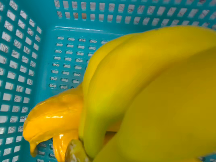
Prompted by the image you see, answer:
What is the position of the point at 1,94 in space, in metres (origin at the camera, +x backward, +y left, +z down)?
(-0.117, 0.107, 0.013)

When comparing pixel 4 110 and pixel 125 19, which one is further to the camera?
pixel 125 19

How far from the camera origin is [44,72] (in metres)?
0.173

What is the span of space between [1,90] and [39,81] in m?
0.055

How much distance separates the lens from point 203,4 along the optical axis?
0.560ft

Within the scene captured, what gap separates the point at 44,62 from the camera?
0.175m

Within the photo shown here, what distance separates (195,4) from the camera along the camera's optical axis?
170 mm

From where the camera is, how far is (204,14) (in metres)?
0.184

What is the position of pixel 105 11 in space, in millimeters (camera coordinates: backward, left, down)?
(-172, 5, -77)

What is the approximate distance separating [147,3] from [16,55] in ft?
0.501

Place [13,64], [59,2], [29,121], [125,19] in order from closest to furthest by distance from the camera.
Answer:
[29,121] → [13,64] → [59,2] → [125,19]

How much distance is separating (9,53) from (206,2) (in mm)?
206

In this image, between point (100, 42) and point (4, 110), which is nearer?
point (4, 110)

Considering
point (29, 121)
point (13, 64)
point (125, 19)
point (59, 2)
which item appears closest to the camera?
point (29, 121)

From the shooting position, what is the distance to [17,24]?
0.131 meters

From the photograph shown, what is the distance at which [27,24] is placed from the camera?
0.147m

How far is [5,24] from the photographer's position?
0.121m

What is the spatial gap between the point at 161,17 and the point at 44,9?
0.141 metres

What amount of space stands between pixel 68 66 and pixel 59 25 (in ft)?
0.188

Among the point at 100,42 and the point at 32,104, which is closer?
the point at 32,104

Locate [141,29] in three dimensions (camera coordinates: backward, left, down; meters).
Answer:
(-0.199, -0.040, -0.062)

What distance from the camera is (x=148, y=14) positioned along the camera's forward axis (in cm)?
17.8

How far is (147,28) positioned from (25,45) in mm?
156
